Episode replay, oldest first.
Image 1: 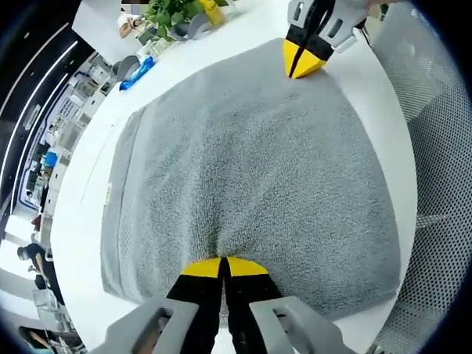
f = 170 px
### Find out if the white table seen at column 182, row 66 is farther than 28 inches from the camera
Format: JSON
{"result": false}

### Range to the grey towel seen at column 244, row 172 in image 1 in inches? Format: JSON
{"result_in": 5.3}

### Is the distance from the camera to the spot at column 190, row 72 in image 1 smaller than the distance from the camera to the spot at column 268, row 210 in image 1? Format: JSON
{"result": false}

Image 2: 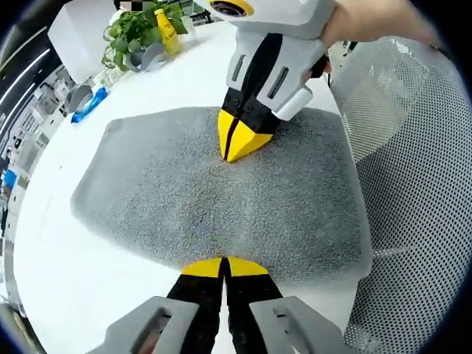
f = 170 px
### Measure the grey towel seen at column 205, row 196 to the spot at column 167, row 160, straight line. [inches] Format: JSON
{"result_in": 2.6}

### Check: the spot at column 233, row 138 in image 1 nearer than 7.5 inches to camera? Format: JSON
{"result": true}

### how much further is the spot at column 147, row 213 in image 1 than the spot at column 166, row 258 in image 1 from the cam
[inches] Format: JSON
{"result_in": 1.1}

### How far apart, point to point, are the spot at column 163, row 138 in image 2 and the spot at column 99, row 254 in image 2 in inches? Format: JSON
{"result_in": 6.5}

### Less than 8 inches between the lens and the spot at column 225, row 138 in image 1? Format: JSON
{"result": true}

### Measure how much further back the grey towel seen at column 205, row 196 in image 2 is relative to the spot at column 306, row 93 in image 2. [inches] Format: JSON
{"result_in": 1.9}

